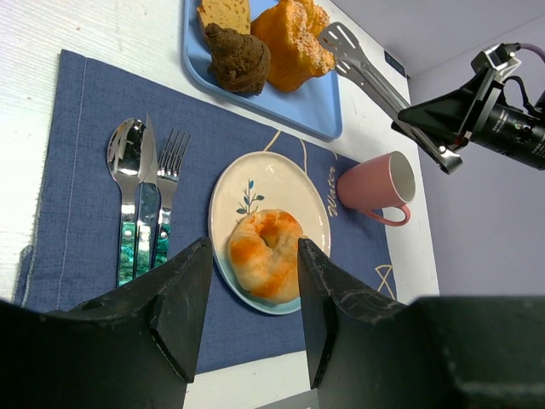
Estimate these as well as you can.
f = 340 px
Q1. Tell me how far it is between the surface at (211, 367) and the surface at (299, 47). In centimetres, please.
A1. 39.2 centimetres

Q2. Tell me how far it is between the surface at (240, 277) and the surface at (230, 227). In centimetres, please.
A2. 5.9 centimetres

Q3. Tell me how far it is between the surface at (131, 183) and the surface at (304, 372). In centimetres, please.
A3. 31.7 centimetres

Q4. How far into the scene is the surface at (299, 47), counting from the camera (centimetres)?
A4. 42.7 centimetres

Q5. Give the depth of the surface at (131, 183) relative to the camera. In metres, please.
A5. 0.316 metres

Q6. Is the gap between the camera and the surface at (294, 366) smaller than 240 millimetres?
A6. no

